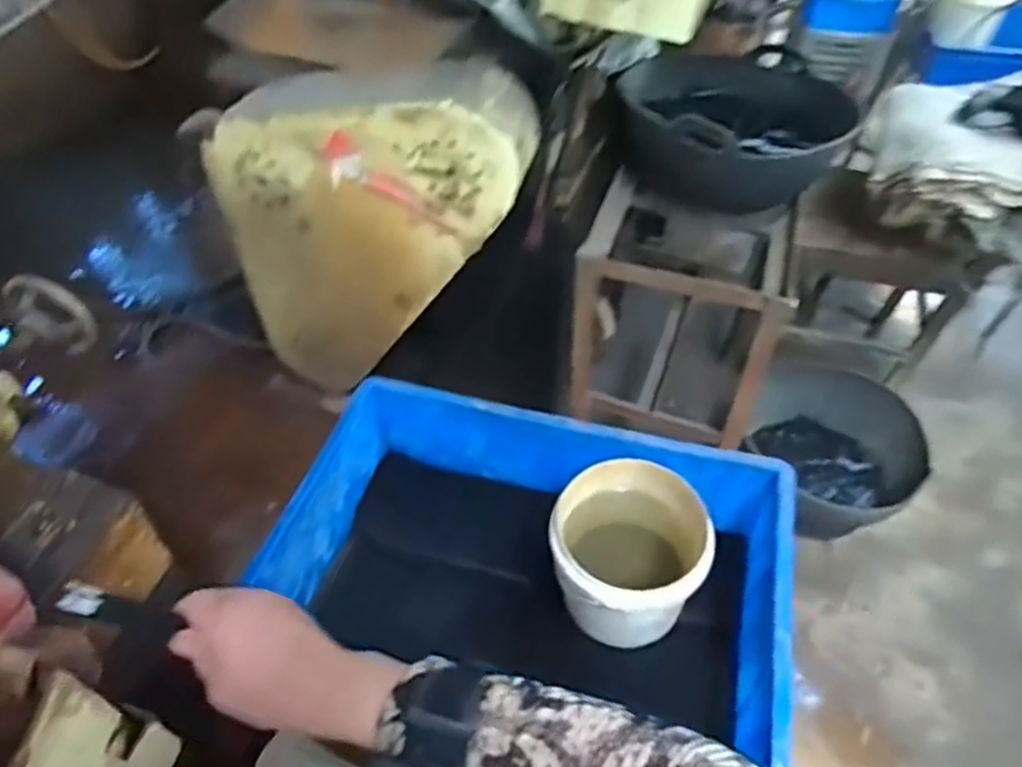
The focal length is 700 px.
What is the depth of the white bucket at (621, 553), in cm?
75.6
